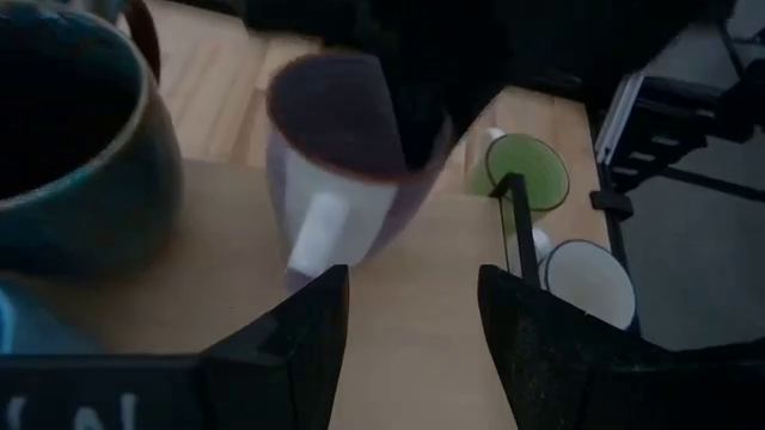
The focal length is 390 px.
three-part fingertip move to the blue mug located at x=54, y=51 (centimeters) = left by 15, then up by 7, then forward by 8
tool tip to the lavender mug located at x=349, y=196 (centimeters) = 5
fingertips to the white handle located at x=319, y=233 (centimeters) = 6
